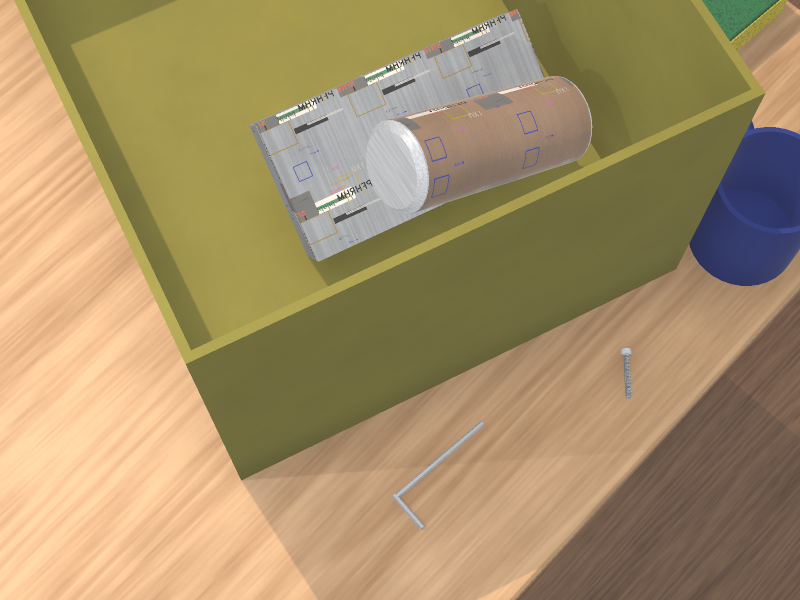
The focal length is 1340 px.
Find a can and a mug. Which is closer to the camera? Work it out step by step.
Can: at (477, 143), depth ≈ 73.3 cm
Mug: at (762, 201), depth ≈ 85.2 cm
Depths: 73.3 < 85.2
Closer: can
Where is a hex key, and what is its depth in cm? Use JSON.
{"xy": [428, 470], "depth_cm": 79.1}
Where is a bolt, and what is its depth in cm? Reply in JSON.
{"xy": [627, 375], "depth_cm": 81.0}
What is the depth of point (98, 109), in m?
0.877
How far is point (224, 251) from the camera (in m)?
0.841
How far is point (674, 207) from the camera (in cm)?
72.5
